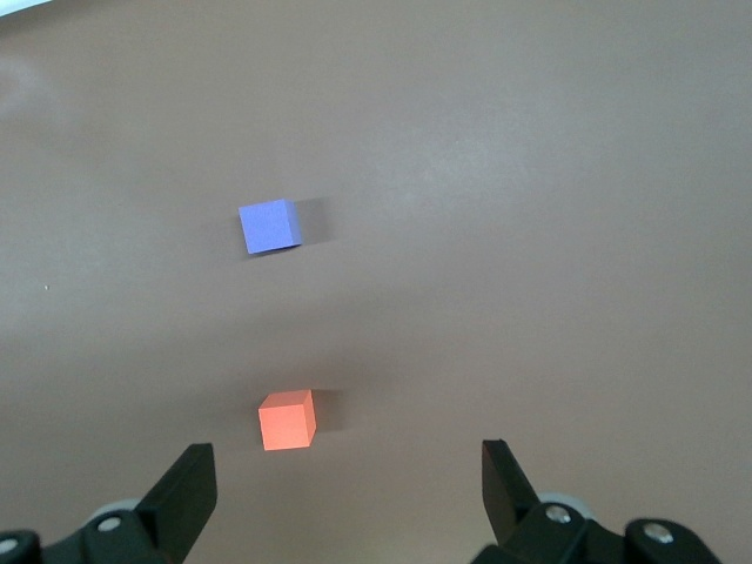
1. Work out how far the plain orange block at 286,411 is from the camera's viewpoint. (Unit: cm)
Close to 60.9 cm.
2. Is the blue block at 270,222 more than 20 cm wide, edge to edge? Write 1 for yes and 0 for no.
0
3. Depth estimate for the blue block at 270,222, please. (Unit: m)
It's roughly 0.577 m from the lens.
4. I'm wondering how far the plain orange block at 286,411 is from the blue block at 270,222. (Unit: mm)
The distance is about 252 mm.
